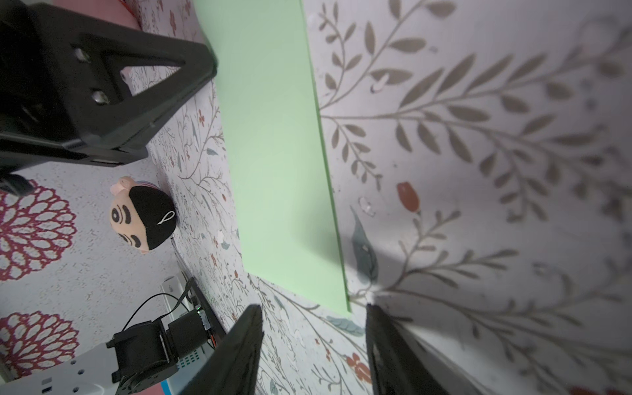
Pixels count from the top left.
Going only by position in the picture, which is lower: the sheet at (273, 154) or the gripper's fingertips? the gripper's fingertips
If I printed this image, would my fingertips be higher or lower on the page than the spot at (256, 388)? higher
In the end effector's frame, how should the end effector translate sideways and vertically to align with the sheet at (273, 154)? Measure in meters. left 0.021 m, up 0.049 m
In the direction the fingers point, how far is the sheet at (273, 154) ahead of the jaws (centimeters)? 5.9 cm
